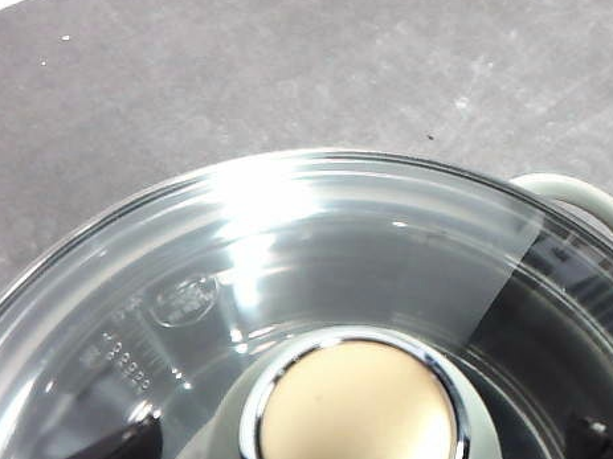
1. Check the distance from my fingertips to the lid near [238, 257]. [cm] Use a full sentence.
The separation between the fingertips and the lid near [238, 257] measures 10.9 centimetres.
